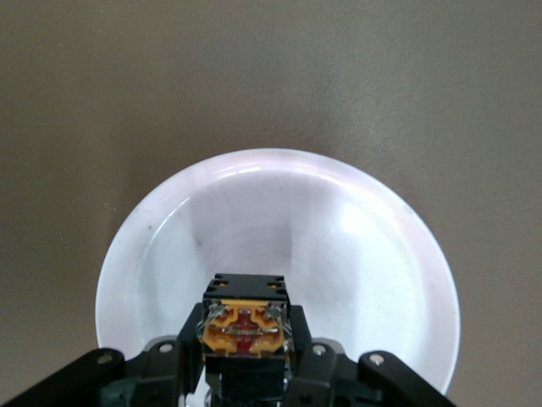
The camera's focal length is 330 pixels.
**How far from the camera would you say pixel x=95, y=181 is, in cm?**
Around 18.0 centimetres.

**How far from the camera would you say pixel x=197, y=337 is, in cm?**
Around 13.0 centimetres.

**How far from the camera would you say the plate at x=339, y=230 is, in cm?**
Around 16.9 centimetres.

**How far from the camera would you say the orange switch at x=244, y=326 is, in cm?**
Around 13.4 centimetres.

